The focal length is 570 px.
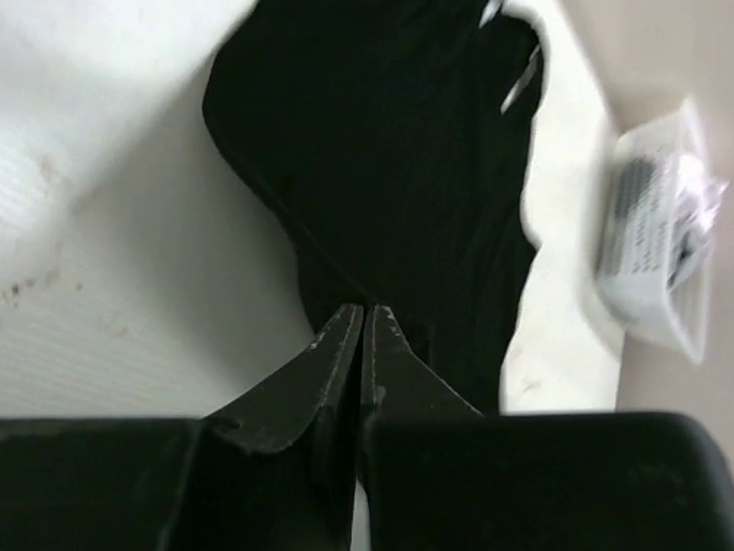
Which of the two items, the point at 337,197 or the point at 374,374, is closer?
the point at 374,374

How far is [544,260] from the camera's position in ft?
2.204

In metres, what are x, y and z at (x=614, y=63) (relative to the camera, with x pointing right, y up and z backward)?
(0.362, 0.310, -0.811)

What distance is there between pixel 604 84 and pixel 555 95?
0.192 m

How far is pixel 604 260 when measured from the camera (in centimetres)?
79.9

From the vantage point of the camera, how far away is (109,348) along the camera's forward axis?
287 millimetres

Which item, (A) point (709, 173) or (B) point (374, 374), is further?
(A) point (709, 173)

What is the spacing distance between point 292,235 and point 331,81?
12.1 cm

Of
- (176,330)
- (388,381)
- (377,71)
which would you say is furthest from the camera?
(377,71)

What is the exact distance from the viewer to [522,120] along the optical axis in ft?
2.053

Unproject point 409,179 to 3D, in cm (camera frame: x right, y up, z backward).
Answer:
(3.5, 7.9, -46.8)

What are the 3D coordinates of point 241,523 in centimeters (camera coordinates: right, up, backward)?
(-0.9, -1.8, -4.3)

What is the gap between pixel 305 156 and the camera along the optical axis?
38.4 cm

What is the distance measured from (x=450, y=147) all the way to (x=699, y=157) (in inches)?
24.73

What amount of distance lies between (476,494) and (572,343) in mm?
760

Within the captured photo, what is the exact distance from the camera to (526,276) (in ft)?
2.038

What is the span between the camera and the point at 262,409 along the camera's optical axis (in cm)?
8.1

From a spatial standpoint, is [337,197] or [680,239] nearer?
[337,197]

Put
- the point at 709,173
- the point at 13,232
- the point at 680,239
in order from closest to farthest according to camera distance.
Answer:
1. the point at 13,232
2. the point at 680,239
3. the point at 709,173

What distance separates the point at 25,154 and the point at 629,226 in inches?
29.52

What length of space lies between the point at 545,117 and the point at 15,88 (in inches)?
22.76

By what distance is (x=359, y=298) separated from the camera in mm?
414

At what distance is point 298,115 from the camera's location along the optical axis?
14.94 inches
